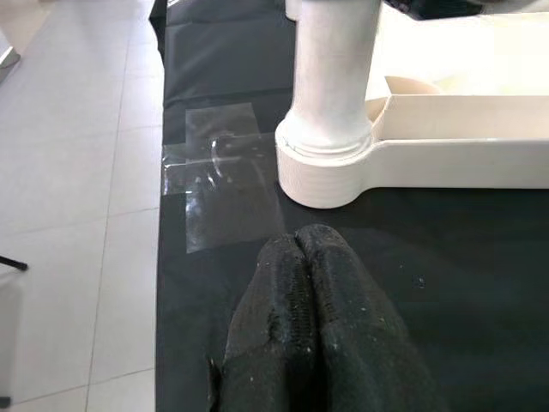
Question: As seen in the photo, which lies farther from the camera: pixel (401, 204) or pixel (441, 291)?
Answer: pixel (401, 204)

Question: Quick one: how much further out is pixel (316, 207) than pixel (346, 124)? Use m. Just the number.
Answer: 0.035

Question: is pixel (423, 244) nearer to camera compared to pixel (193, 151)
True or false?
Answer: True

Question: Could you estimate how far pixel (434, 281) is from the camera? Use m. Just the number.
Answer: 0.224

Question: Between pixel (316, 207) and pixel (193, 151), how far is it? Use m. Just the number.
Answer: 0.136

